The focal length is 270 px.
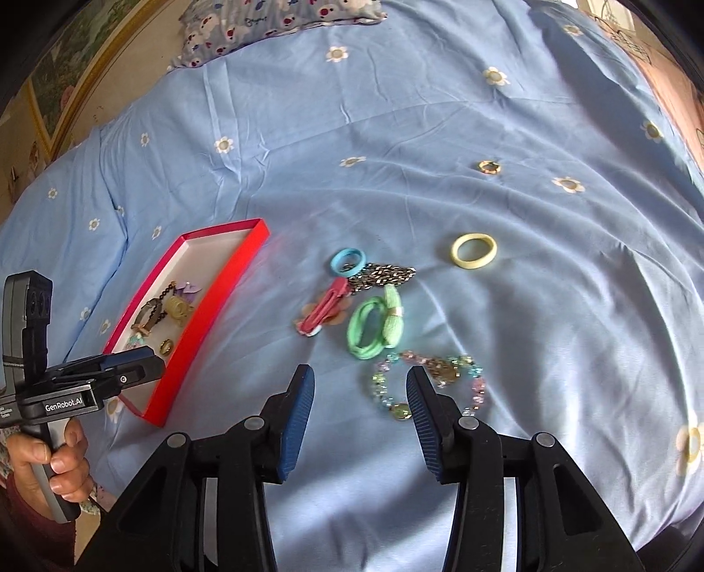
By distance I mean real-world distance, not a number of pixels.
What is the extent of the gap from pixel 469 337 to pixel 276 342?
15.0cm

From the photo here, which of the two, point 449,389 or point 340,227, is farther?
point 340,227

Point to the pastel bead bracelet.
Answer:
[479,385]

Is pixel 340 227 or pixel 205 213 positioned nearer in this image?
pixel 340 227

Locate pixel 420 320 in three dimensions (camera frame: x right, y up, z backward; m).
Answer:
(0.045, -0.013, -0.188)

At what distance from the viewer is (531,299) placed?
0.531 ft

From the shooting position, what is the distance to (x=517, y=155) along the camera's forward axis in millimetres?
304

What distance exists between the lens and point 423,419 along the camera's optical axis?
87 mm

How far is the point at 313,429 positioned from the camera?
0.495ft

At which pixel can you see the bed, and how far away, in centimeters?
[396,132], 40.4 centimeters

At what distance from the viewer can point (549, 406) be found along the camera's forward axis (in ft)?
0.365

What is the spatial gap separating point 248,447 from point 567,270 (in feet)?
0.757

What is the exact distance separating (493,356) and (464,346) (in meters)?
0.020

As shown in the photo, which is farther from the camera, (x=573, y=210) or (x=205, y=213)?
(x=205, y=213)

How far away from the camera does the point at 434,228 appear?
9.61 inches

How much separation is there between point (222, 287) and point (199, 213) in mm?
397

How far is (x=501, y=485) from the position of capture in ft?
0.158

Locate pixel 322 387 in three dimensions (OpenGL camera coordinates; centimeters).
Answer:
(-2.3, -5.6, -17.2)

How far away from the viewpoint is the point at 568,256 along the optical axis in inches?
6.74
